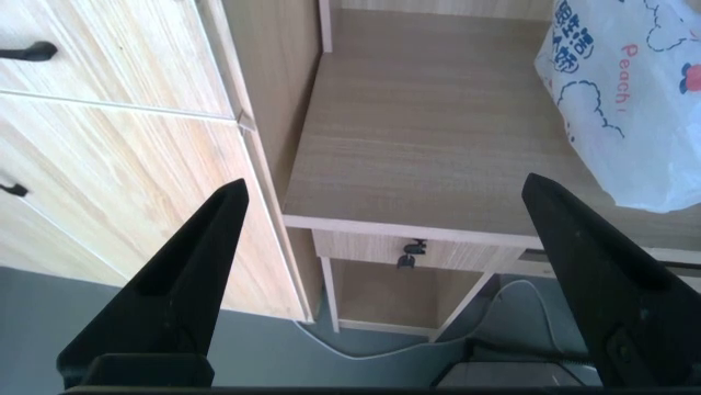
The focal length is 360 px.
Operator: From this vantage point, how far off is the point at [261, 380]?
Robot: about 100.7 centimeters
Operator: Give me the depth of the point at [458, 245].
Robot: about 49.2 centimeters
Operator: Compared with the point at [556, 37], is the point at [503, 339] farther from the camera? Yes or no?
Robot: yes
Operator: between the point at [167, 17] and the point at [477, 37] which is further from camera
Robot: the point at [477, 37]
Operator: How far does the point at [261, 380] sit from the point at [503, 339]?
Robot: about 70.2 centimeters
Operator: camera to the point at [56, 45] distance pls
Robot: about 32.6 centimeters
